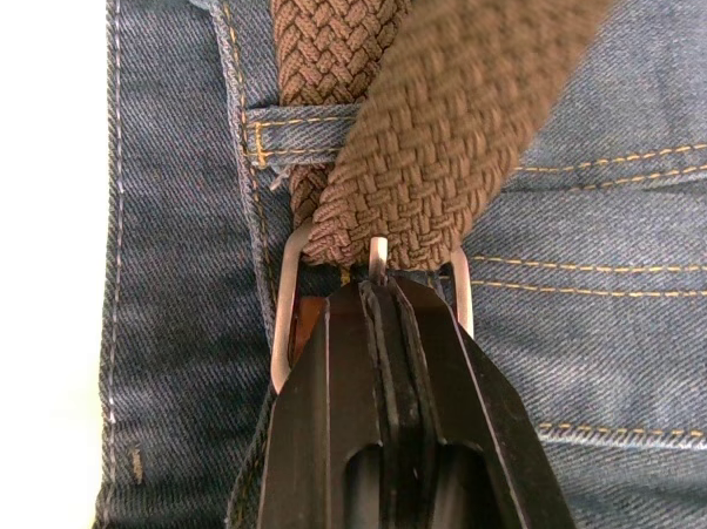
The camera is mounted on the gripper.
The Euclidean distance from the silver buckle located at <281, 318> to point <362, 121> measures 4.3 centimetres.
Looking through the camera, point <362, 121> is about 8.7 centimetres away.
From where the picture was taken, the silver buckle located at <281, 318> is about 9.8 centimetres away.
